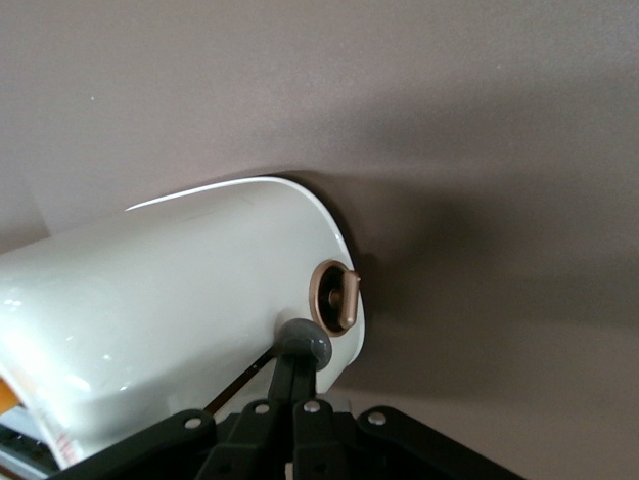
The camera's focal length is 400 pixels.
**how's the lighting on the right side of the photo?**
it's fairly dim there, with soft dark shadows falling across the surface.

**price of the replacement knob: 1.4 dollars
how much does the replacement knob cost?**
the replacement knob costs 1.4 dollars.

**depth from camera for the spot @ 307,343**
About 15.9 centimetres.

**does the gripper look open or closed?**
it looks closed

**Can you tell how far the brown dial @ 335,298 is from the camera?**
About 20.3 centimetres.

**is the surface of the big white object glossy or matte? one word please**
glossy

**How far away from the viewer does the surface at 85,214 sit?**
About 38.5 centimetres.

